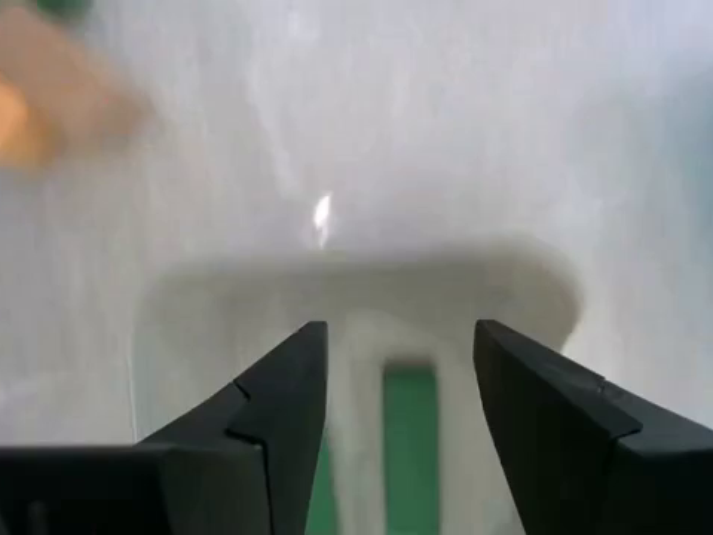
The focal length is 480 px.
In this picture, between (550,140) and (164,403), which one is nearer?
(550,140)

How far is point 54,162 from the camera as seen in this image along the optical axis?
0.230 m

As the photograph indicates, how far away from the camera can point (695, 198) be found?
208 millimetres

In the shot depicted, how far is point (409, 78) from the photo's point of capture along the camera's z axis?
0.215 m

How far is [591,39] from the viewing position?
8.18 inches

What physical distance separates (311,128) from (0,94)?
0.127m

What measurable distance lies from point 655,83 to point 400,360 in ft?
0.547

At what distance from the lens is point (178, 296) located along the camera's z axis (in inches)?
9.04

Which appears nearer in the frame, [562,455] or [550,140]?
[562,455]

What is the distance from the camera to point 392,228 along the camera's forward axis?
8.63 inches

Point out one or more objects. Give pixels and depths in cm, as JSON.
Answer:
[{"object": "green block", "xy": [409, 431], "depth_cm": 21.5}]

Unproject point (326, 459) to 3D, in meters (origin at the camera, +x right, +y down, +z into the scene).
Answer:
(-0.014, 0.089, 0.225)

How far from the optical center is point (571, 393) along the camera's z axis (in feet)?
0.235

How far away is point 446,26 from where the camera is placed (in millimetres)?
212

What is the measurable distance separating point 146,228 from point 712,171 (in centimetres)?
25.8

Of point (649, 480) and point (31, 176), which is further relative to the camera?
point (31, 176)

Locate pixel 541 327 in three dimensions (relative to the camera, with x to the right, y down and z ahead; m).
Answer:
(0.084, 0.027, 0.217)
